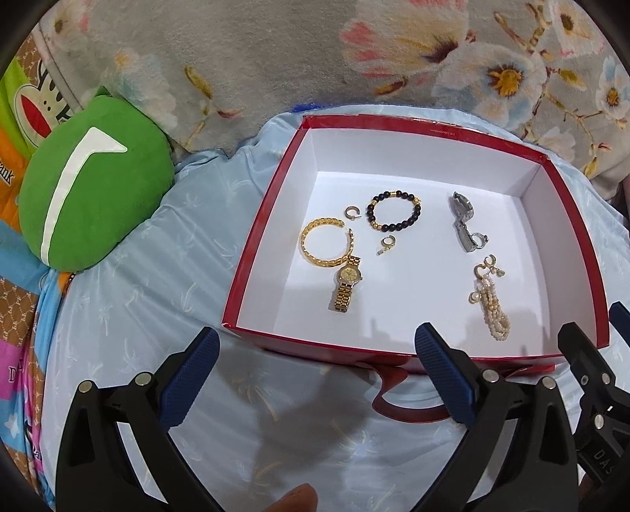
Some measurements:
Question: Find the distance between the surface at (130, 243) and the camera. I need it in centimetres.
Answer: 32.2 cm

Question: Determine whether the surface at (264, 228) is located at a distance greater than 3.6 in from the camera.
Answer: Yes

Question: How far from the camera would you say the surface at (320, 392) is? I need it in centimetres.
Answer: 18.3 cm

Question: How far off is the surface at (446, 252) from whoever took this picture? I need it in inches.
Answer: 9.3 in

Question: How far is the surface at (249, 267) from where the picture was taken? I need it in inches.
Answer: 6.6 in

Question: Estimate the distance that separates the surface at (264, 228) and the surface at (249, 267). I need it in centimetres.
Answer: 3.7 cm

